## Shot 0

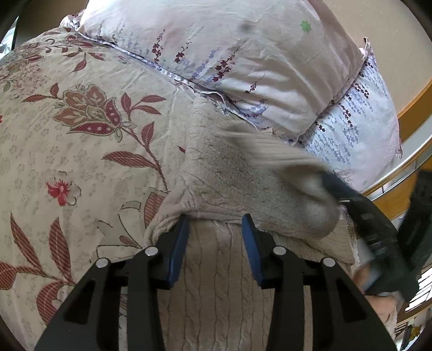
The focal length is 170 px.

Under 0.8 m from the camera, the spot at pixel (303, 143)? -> yes
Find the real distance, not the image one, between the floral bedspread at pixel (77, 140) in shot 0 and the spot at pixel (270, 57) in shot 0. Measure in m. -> 0.258 m
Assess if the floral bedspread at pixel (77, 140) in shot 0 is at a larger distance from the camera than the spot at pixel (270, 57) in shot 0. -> no
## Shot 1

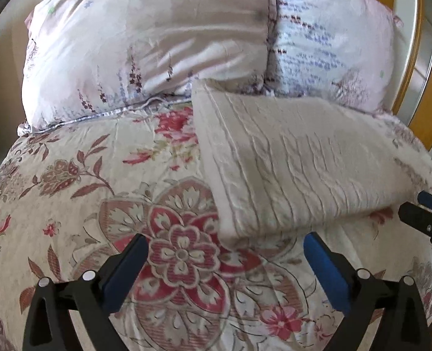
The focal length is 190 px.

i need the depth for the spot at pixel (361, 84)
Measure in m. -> 0.316 m
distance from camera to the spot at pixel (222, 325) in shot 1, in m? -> 0.094 m
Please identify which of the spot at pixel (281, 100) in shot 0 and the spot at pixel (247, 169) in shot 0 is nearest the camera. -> the spot at pixel (247, 169) in shot 0
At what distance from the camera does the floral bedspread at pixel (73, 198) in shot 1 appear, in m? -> 0.163 m
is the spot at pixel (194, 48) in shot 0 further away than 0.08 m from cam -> yes
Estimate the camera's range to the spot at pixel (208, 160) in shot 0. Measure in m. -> 0.147 m
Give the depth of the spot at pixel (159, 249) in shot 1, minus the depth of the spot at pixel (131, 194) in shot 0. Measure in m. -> 0.022 m
